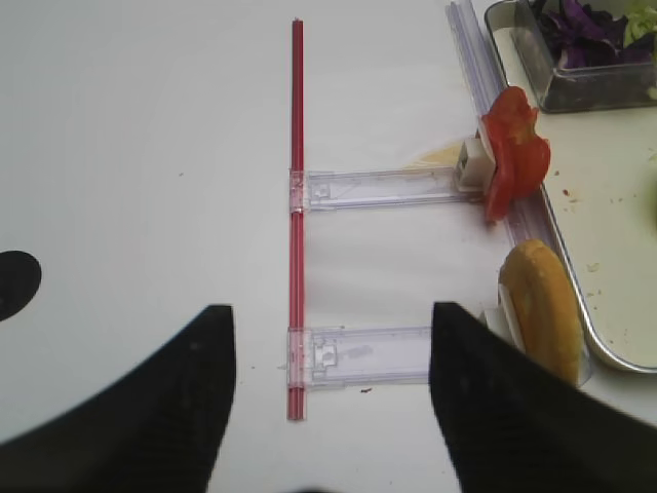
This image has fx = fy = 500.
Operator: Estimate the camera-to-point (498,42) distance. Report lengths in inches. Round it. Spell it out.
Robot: nineteen inches
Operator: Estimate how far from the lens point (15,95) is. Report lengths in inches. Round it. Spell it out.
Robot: nineteen inches
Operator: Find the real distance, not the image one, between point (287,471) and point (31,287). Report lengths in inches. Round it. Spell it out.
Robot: nine inches
